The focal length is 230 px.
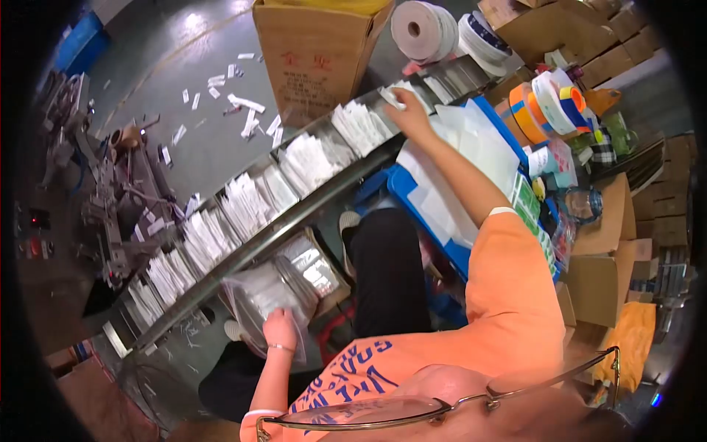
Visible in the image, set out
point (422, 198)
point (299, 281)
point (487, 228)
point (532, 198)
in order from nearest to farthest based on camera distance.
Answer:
point (487, 228) → point (422, 198) → point (532, 198) → point (299, 281)

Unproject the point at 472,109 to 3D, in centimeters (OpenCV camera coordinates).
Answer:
(30.1, -28.5, 50.5)

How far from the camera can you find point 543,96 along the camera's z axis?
43.0 centimetres

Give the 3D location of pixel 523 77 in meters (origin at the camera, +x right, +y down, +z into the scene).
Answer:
(0.816, -0.691, 0.753)

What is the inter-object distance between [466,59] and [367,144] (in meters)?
0.58

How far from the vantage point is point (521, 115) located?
0.55m

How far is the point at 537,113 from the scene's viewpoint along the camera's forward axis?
537mm

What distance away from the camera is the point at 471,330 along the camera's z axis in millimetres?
216

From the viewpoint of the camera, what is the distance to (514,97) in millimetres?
576

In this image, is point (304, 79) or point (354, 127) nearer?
point (354, 127)

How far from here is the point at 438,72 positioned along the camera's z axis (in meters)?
0.64

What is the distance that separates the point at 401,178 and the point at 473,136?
0.738 ft

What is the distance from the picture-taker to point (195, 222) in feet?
1.28

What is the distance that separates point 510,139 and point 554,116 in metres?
0.18

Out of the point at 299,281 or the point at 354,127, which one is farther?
the point at 299,281

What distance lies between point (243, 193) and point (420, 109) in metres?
0.38

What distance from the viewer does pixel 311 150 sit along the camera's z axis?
1.528 feet

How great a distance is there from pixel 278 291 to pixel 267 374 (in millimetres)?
208

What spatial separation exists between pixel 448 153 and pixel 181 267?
62.6cm

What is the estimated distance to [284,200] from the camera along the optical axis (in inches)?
19.94

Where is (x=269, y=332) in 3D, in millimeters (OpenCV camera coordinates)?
(-193, 250, 410)

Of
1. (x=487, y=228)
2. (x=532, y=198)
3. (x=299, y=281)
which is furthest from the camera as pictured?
(x=299, y=281)
